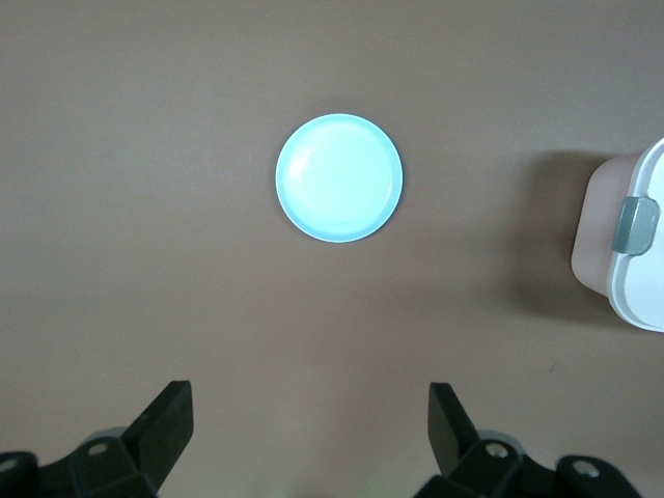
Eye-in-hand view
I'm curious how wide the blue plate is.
0.185 m
